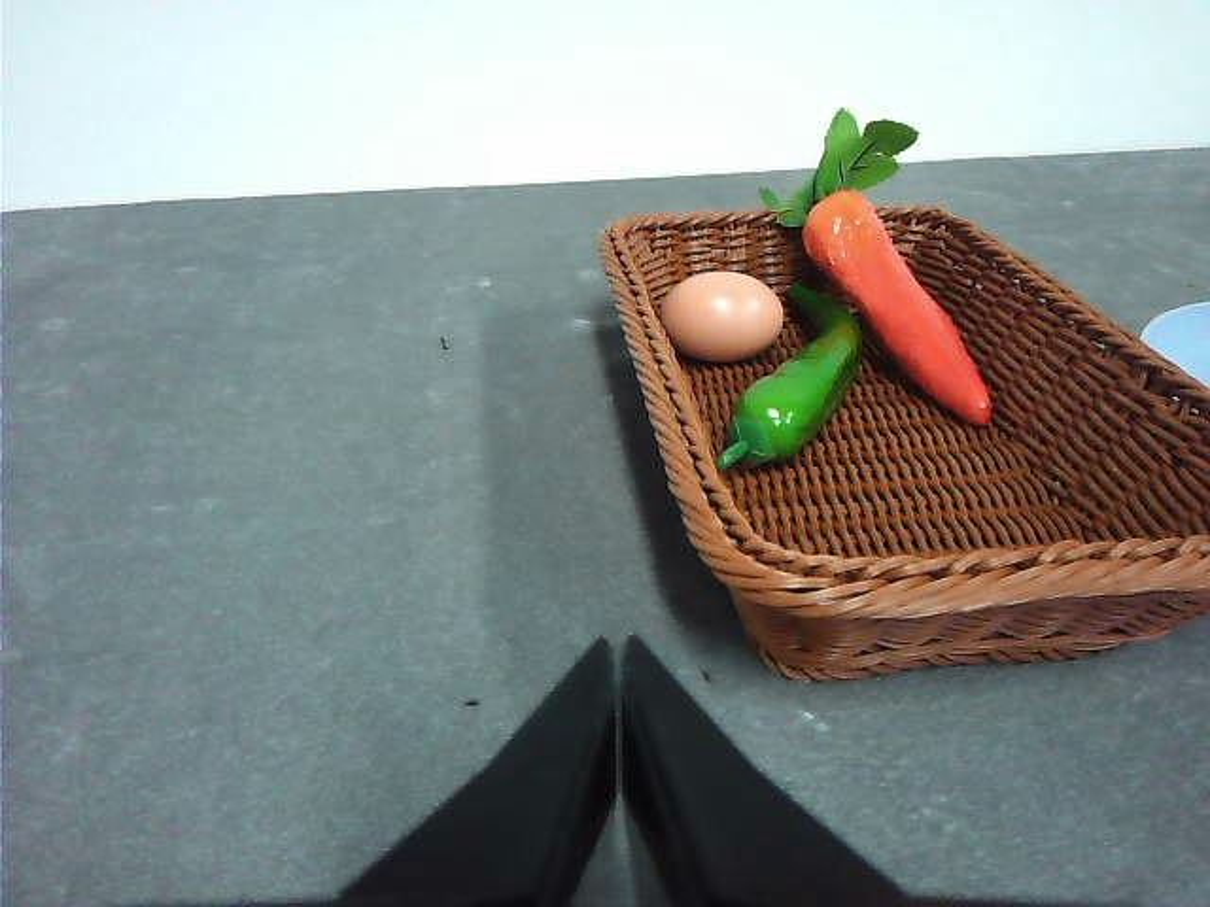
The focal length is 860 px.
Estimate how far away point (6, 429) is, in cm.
39.8
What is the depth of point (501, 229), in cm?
62.9
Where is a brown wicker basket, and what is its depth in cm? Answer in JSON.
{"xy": [921, 537], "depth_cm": 31.8}
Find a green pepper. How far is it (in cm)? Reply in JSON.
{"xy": [783, 410], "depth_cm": 33.6}
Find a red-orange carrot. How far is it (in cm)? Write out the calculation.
Position in the image: (846, 240)
Endpoints: (875, 330), (926, 295)
Size in pixels = √((926 - 875)² + (330 - 295)²) = 62 px
Real size ≈ 2.8 cm
Depth = focal length · real size / size in pixels = 860 · 2.8 / 62 = 38.8 cm
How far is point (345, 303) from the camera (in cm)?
51.7
